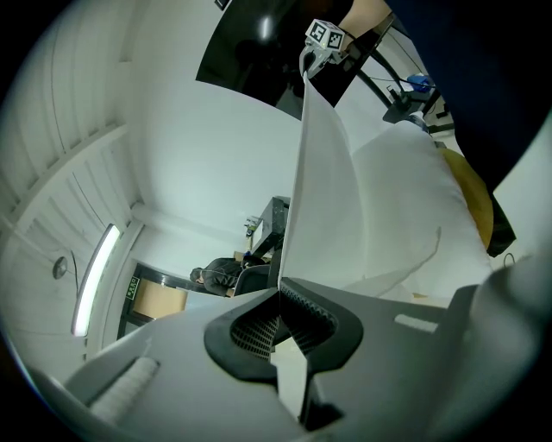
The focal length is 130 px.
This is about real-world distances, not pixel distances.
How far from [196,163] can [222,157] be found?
0.32m

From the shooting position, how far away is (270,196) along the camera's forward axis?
154.9 centimetres

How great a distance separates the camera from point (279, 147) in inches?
43.68

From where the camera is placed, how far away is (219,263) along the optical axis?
4.528ft

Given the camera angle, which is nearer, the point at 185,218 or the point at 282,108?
the point at 282,108

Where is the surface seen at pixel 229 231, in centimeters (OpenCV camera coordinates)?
(-81.4, 24.7, 209.6)

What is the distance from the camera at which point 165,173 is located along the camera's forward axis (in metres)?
1.23

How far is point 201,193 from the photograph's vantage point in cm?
149.0

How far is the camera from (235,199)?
1.58 meters

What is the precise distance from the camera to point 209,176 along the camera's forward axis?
1.32 m

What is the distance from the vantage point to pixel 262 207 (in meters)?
1.69

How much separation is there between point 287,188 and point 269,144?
0.53 m

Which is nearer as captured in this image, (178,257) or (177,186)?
(177,186)

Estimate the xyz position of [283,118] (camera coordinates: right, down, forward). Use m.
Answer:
(0.040, -0.810, 0.920)

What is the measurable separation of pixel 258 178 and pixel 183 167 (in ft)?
2.83

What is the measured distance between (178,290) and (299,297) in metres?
2.60

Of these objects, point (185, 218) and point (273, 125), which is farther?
point (185, 218)
